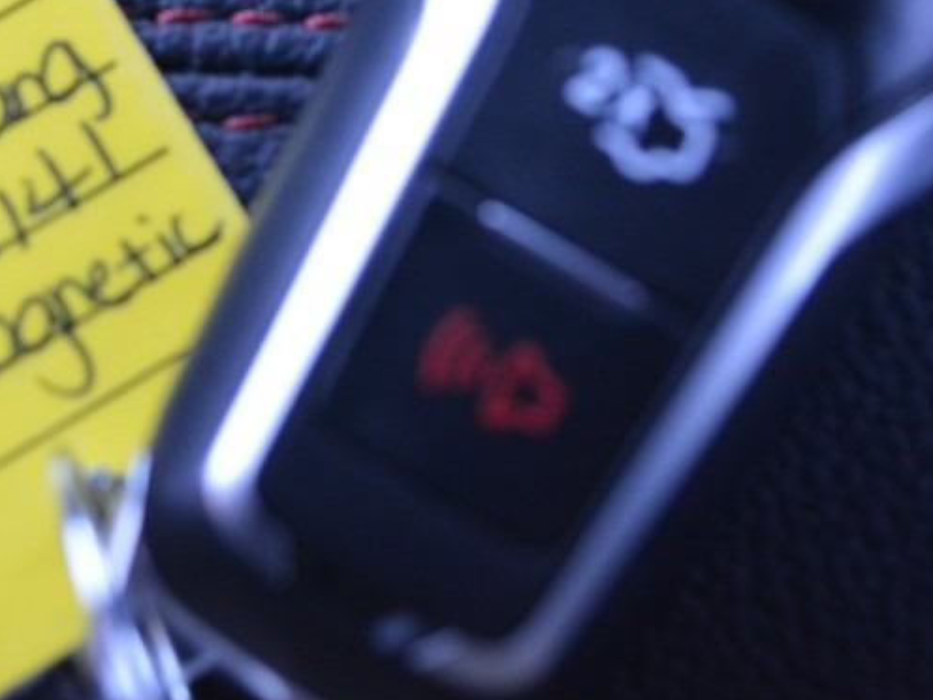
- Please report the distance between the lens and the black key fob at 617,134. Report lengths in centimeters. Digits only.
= 16.0
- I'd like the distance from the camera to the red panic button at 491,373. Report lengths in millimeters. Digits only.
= 159
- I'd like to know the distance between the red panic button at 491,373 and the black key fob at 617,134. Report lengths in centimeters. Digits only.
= 1.7
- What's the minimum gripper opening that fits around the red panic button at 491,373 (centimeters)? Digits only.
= 1.9
